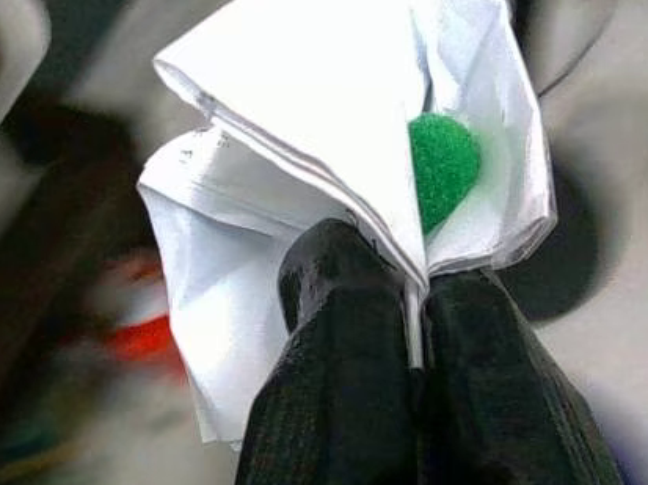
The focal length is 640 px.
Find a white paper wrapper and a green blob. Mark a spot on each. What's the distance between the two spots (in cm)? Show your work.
White paper wrapper: pixel (308, 74), depth: about 9.1 cm
Green blob: pixel (444, 148), depth: about 10.2 cm
Difference in the image plane: about 2.3 cm
Depth difference = 10.2 - 9.1 = 1.1 cm
Total distance = sqrt(difference in the image plane^2 + depth difference^2) = sqrt(2.3^2 + 1.1^2) = 2.5 cm
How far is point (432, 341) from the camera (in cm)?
7.2
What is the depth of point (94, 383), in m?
0.876
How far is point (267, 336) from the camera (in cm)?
11.8
